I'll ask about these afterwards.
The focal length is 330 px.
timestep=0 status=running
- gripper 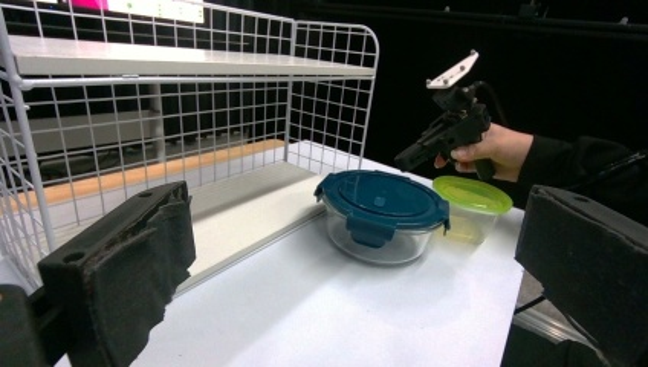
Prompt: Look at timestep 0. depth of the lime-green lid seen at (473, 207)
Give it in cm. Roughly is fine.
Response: 41

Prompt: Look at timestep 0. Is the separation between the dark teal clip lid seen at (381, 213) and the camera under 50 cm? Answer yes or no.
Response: Yes.

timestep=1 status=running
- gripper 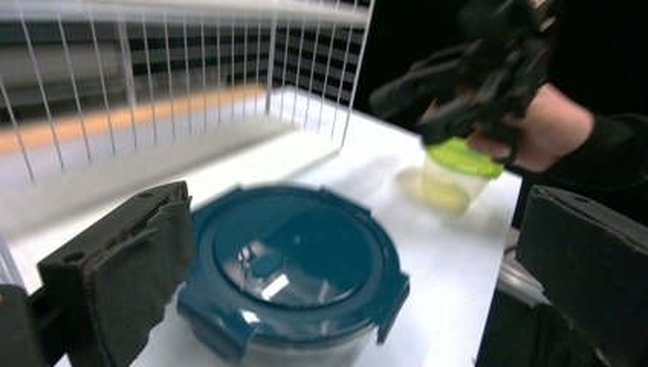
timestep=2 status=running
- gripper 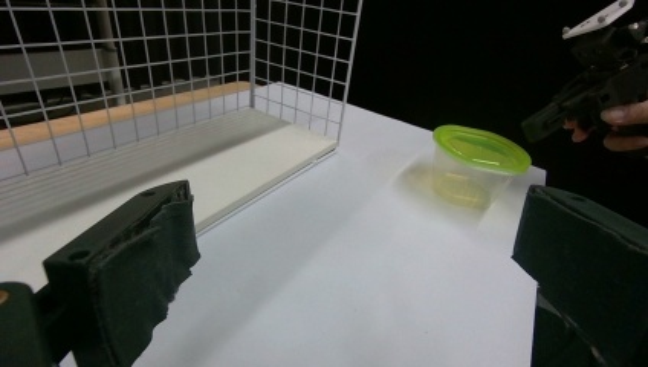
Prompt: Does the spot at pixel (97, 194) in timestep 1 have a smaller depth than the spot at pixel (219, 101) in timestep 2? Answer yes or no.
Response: Yes.

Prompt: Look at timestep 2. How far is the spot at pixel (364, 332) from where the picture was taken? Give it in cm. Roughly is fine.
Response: 22

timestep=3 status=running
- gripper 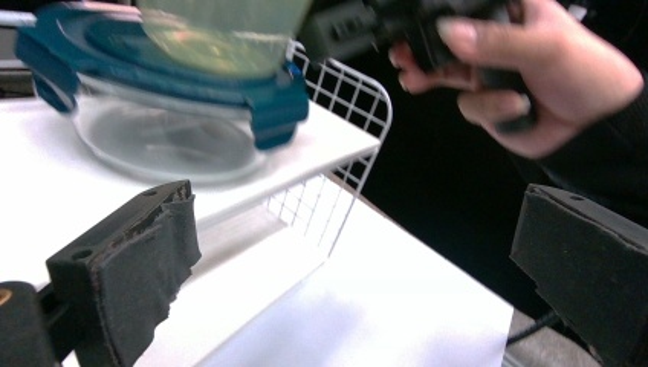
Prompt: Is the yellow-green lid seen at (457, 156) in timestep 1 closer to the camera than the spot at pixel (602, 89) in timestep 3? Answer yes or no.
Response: No.

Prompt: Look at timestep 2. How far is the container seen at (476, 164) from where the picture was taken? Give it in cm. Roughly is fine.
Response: 33

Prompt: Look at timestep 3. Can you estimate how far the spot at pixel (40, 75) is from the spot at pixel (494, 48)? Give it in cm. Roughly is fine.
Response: 23

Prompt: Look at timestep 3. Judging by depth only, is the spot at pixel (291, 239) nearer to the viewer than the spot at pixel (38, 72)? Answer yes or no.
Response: No.

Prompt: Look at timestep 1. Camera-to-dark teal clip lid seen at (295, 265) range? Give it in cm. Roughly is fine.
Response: 21

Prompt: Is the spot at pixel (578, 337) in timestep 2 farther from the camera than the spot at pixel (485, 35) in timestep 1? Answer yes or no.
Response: No.

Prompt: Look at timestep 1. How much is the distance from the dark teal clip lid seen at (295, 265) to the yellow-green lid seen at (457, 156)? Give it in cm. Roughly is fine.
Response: 31

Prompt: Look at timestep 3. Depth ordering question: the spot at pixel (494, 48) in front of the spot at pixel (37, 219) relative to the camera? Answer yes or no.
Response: No.

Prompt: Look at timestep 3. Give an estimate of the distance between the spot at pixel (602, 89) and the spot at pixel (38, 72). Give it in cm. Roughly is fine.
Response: 28

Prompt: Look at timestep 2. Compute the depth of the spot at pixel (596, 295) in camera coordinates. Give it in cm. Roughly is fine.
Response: 7

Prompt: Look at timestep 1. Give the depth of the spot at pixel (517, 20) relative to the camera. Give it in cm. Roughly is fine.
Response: 24

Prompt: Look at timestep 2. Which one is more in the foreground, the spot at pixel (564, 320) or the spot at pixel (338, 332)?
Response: spot at pixel (564, 320)

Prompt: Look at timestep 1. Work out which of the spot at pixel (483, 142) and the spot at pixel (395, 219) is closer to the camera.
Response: spot at pixel (483, 142)

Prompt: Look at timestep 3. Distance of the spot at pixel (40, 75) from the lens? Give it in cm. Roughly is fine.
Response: 15

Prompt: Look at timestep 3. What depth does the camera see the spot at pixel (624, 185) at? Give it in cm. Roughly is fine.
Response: 20

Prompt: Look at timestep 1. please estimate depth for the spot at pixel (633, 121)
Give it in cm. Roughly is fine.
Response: 30

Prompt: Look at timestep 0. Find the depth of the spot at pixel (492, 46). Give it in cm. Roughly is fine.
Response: 109

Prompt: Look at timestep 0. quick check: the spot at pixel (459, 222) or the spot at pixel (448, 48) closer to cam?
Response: spot at pixel (459, 222)

